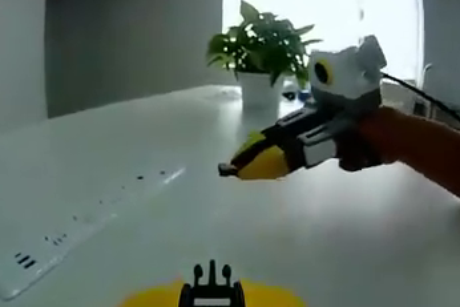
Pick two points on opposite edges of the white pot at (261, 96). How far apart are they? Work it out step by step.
Real span ≈ 12.2 cm
Opposite edges: (241, 90), (279, 93)
Span in pixels = √((279 − 241)² + (93 − 90)²) = 38 px
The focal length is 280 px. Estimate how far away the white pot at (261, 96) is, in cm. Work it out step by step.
Distance from the camera = focal length × real span / span in pixels = 280 × 12.2 / 38 = 89.9 cm
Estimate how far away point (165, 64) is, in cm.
235.7
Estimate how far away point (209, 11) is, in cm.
211.8
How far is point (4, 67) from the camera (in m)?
1.755
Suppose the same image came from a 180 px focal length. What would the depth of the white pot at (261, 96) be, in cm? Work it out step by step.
Distance from the camera = focal length × real span / span in pixels = 180 × 12.2 / 38 = 57.8 cm
